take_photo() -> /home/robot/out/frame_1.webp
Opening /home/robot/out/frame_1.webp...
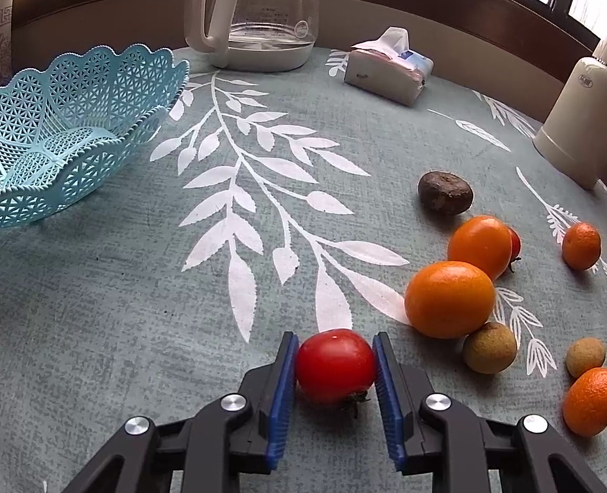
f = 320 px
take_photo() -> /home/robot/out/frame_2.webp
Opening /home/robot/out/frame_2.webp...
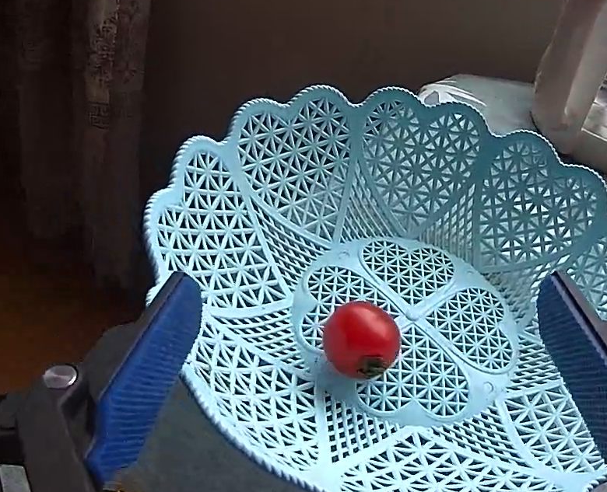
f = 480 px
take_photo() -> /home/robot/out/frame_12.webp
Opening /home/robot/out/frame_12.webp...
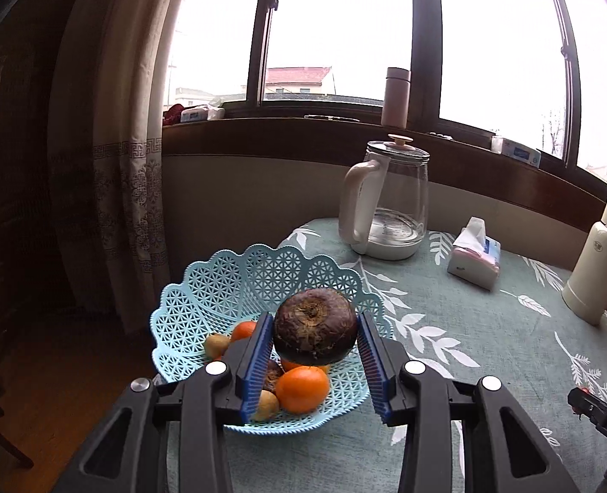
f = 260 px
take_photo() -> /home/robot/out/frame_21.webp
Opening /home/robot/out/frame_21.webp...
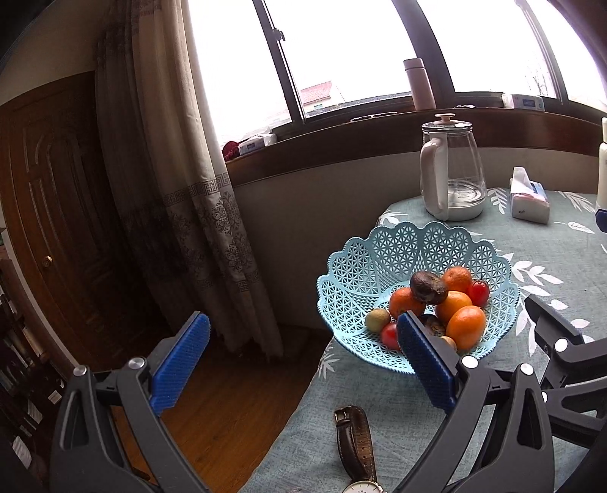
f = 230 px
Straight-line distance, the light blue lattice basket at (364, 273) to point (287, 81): 79 centimeters.
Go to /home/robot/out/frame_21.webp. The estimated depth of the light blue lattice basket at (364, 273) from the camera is 29 centimeters.
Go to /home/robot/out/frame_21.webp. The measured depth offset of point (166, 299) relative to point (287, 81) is 56 centimeters.
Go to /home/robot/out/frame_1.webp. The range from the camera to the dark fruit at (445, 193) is 20 centimeters.
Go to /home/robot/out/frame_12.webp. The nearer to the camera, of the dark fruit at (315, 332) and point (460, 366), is the dark fruit at (315, 332).
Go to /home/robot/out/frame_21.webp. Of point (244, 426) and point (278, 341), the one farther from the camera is point (278, 341).
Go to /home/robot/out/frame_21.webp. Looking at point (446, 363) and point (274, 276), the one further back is point (274, 276).
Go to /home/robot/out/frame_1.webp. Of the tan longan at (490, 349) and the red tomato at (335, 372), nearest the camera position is the red tomato.
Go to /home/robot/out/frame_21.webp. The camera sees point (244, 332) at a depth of 114 centimeters.
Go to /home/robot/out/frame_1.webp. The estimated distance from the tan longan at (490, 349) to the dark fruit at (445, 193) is 11 centimeters.
